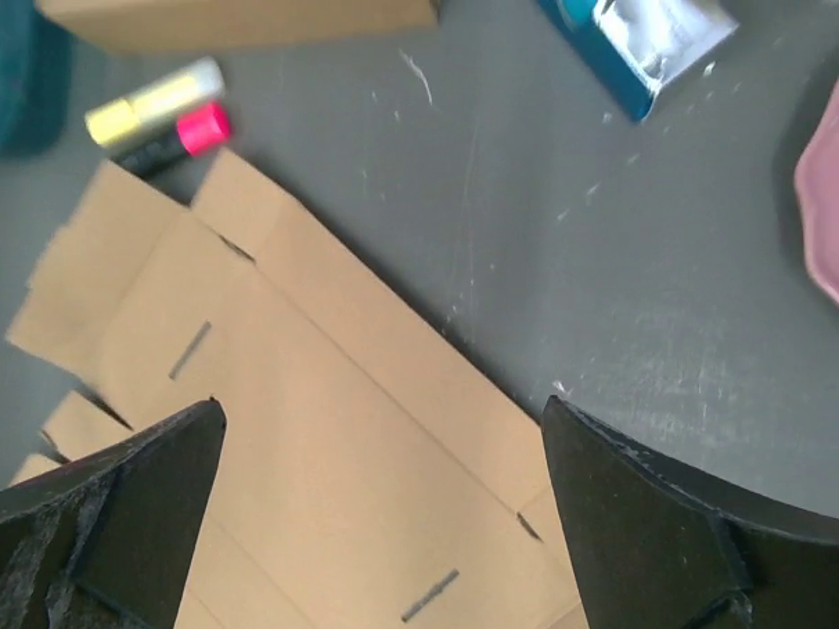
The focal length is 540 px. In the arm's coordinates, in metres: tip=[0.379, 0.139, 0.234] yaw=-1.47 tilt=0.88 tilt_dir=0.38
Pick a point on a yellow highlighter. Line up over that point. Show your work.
Yellow highlighter: at (136, 114)
Spot straight below the gripper: (488, 356)
Error right in the image ≈ -0.259 m
Error up in the image ≈ 0.174 m
Image right, in the arm's axes = (cos(yaw), sin(yaw)) = (cos(-1.47), sin(-1.47)) = (0.101, -0.995)
Image up, in the arm's axes = (-sin(yaw), cos(yaw)) = (0.995, 0.101)
Move = error right × image right + error up × image up = -0.259 × (0.101, -0.995) + 0.174 × (0.995, 0.101) = (0.147, 0.275) m
Goal = tip + move = (0.379, 0.139) + (0.147, 0.275) = (0.526, 0.414) m
Distance to move = √(0.147² + 0.275²) = 0.312 m
Lined up already (within 0.02 m)? 0.312 ≥ 0.02, so no
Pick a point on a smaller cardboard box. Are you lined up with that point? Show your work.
Smaller cardboard box: at (121, 27)
Spot straight below the gripper: (488, 356)
Error right in the image ≈ -0.244 m
Error up in the image ≈ 0.221 m
Image right, in the arm's axes = (cos(yaw), sin(yaw)) = (cos(-1.47), sin(-1.47)) = (0.101, -0.995)
Image up, in the arm's axes = (-sin(yaw), cos(yaw)) = (0.995, 0.101)
Move = error right × image right + error up × image up = -0.244 × (0.101, -0.995) + 0.221 × (0.995, 0.101) = (0.195, 0.265) m
Goal = tip + move = (0.379, 0.139) + (0.195, 0.265) = (0.574, 0.404) m
Distance to move = √(0.195² + 0.265²) = 0.329 m
Lined up (within 0.02 m)? 0.329 ≥ 0.02, so no
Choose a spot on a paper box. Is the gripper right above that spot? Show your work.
Paper box: at (382, 529)
Spot straight below the gripper: (488, 356)
Error right in the image ≈ -0.074 m
Error up in the image ≈ -0.127 m
Image right, in the arm's axes = (cos(yaw), sin(yaw)) = (cos(-1.47), sin(-1.47)) = (0.101, -0.995)
Image up, in the arm's axes = (-sin(yaw), cos(yaw)) = (0.995, 0.101)
Move = error right × image right + error up × image up = -0.074 × (0.101, -0.995) + (-0.127) × (0.995, 0.101) = (-0.134, 0.061) m
Goal = tip + move = (0.379, 0.139) + (-0.134, 0.061) = (0.245, 0.200) m
Distance to move = √((-0.134)² + 0.061²) = 0.147 m
Lined up (within 0.02 m)? 0.147 ≥ 0.02, so no
